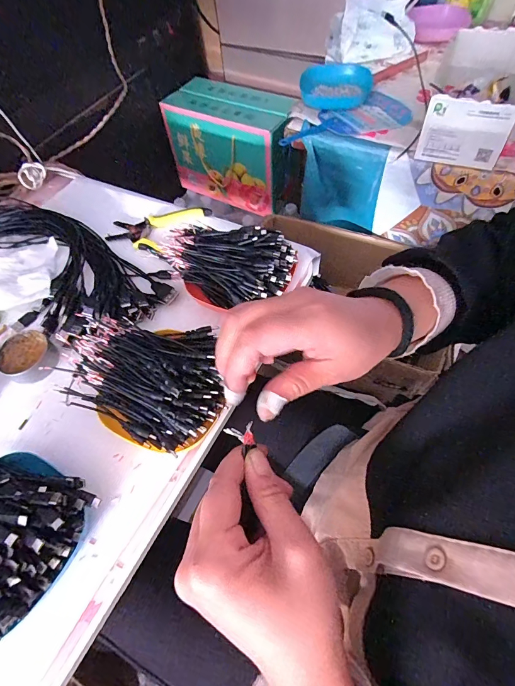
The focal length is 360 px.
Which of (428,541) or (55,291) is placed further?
(55,291)

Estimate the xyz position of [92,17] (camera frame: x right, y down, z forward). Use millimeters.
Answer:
(-314, -620, 679)

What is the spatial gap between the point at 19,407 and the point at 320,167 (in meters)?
0.65

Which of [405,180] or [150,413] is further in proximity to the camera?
[405,180]

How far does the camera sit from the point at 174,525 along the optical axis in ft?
1.43

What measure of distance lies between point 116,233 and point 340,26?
0.59 m

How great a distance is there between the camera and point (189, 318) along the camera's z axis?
472 mm

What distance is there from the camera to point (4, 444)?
40.5 cm

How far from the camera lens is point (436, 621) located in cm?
23.9

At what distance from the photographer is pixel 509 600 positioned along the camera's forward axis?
17.1cm

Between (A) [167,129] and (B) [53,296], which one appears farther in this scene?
(A) [167,129]

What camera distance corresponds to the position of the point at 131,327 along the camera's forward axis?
1.356ft

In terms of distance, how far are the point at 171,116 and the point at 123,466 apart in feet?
2.83

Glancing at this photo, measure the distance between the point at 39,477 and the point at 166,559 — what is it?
176mm

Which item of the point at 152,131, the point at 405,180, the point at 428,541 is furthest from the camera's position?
the point at 152,131

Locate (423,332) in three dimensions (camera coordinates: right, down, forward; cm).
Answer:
(13.7, -0.9, 29.3)

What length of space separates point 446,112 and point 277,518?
601 millimetres

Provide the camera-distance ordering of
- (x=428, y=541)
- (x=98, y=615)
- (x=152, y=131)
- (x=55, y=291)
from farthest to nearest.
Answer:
1. (x=152, y=131)
2. (x=55, y=291)
3. (x=98, y=615)
4. (x=428, y=541)

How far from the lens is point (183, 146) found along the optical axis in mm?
943

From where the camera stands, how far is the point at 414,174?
614 millimetres

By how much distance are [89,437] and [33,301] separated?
0.728 ft

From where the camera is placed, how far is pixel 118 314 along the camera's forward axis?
0.45 m

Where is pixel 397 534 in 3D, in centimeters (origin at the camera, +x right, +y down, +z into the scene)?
(9.0, 12.3, 22.9)
